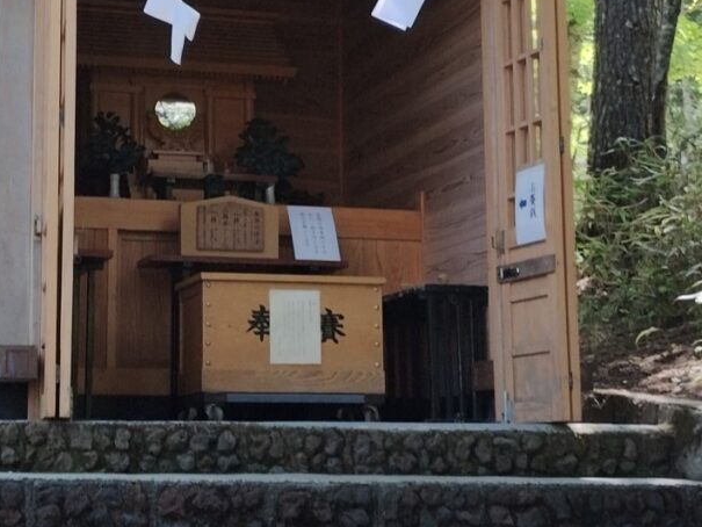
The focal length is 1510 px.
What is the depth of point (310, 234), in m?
8.195
